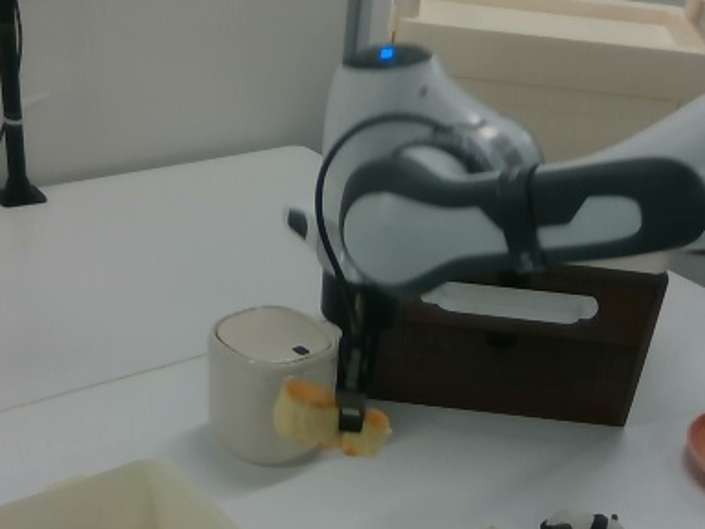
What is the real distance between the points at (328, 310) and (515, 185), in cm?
28.5
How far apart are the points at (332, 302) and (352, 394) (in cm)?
8.2
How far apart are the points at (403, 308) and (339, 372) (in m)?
0.09
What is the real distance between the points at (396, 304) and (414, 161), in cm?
20.3
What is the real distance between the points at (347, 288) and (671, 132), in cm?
32.7
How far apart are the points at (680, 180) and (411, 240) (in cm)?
17.9
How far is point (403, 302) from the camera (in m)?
0.96
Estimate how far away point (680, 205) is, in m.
0.67
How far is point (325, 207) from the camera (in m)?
0.90
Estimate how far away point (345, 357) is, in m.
0.97
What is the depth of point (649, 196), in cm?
66.9
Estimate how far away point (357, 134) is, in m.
0.84
